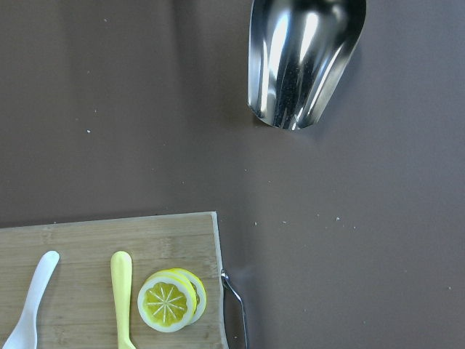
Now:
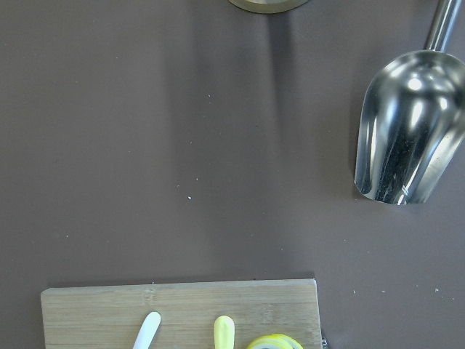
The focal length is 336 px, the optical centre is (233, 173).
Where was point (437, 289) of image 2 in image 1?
[338, 218]
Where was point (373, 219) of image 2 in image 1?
[273, 148]
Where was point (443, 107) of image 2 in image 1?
[335, 19]
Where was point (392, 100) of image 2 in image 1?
[285, 12]
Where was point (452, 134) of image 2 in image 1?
[344, 47]
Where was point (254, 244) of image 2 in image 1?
[155, 178]
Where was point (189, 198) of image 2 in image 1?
[89, 131]
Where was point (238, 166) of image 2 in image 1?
[137, 96]
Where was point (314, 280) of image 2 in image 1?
[214, 212]
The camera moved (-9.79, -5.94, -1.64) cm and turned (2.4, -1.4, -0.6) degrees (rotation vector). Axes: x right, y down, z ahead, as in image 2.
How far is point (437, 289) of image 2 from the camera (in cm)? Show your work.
Match in image 1: (338, 218)
Lens distortion: small
Corrected for the turn = (338, 218) rotated by (-2.4, 1.4, 0.6) degrees = (347, 234)
Parallax in x = 347 - 437 = -90 px
Pixels from centre = 347 - 233 = 114 px
Depth = (focal length · move right - pixels from centre · move ahead) / parallax = (336 · (-9.79) - 114 · (-1.64)) / (-90) = (-3289.44 - (-186.96)) / (-90) = -3102.48 / (-90) = 34.5 cm
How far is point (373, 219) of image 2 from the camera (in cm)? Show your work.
Match in image 1: (273, 148)
Lens distortion: small
Corrected for the turn = (273, 148) rotated by (-2.4, 1.4, 0.6) degrees = (281, 163)
Parallax in x = 281 - 373 = -92 px
Pixels from centre = 281 - 233 = 48 px
Depth = (focal length · move right - pixels from centre · move ahead) / parallax = (336 · (-9.79) - 48 · (-1.64)) / (-92) = (-3289.44 - (-78.72)) / (-92) = -3210.72 / (-92) = 34.9 cm
